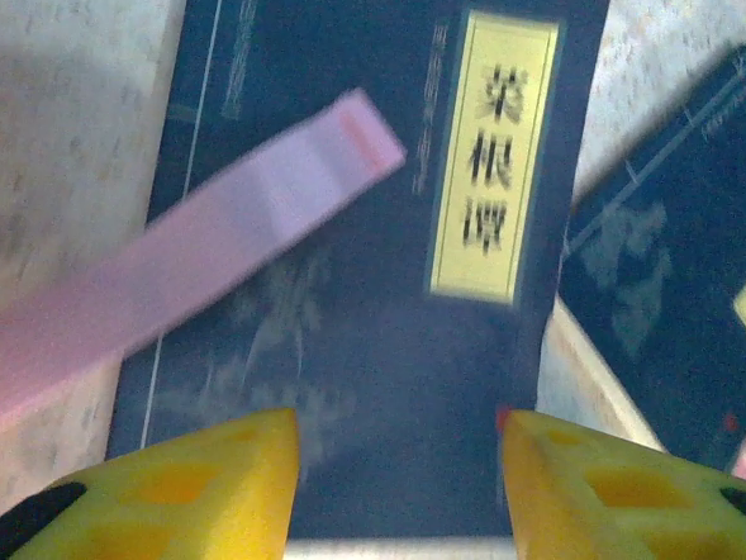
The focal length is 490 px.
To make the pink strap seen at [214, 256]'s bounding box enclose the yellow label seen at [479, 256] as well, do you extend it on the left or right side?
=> right
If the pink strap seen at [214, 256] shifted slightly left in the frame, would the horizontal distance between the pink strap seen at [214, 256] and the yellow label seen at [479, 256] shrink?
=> no
